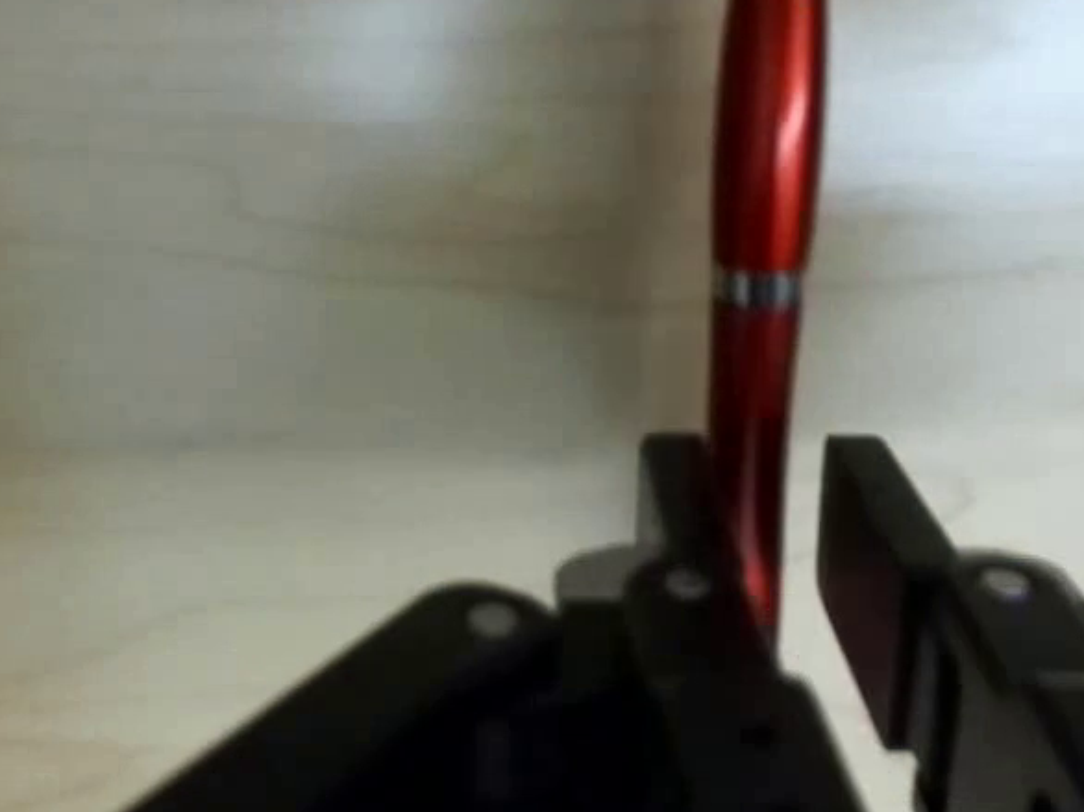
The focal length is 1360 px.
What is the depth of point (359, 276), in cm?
18.8
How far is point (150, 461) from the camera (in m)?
0.197
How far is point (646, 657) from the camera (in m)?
0.114
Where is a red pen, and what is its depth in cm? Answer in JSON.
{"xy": [770, 65], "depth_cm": 14.4}
